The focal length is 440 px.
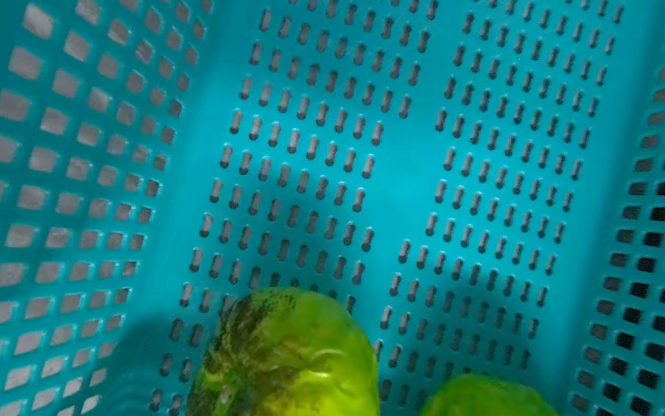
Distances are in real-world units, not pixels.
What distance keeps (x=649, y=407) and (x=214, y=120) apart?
0.219 metres

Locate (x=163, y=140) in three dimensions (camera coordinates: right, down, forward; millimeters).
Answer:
(-68, -25, 188)

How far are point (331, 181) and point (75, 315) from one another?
0.110 m

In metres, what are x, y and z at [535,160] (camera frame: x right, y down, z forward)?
(0.099, -0.021, 0.209)

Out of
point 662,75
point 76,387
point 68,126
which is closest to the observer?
point 68,126

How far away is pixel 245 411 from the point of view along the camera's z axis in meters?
0.134

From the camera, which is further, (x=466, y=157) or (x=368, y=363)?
(x=466, y=157)

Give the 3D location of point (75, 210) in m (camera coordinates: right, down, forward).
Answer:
(-0.086, 0.001, 0.157)

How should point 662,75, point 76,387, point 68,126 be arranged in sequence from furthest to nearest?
point 662,75
point 76,387
point 68,126

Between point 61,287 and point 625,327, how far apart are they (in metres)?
0.218

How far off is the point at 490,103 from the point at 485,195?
4.2 cm

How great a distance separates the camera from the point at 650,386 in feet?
0.564

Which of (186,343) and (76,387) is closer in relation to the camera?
(76,387)

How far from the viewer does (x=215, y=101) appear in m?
0.206

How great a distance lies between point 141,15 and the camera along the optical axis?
161 millimetres

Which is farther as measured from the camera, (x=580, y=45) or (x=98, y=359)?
(x=580, y=45)

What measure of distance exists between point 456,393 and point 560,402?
67 millimetres

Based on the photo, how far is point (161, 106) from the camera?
181mm

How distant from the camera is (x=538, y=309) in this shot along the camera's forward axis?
0.207 meters

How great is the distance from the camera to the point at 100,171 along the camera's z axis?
0.527 feet

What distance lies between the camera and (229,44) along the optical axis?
0.680 ft

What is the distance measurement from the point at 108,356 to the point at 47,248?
0.061 m

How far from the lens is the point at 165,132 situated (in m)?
0.190
